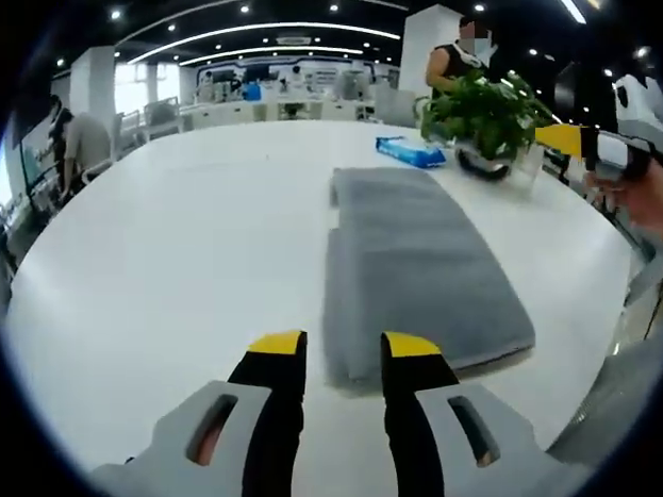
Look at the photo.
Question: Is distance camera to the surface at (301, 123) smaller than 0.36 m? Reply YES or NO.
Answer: NO

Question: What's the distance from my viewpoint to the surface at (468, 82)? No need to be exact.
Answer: about 0.37 m

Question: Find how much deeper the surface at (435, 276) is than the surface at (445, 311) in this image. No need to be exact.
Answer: about 0.03 m

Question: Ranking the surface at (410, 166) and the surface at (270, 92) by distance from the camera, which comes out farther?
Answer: the surface at (270, 92)

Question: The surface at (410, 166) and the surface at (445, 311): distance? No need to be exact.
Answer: about 0.41 m

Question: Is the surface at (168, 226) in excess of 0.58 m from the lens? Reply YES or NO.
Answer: NO

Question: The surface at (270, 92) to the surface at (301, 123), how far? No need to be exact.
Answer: about 2.34 m

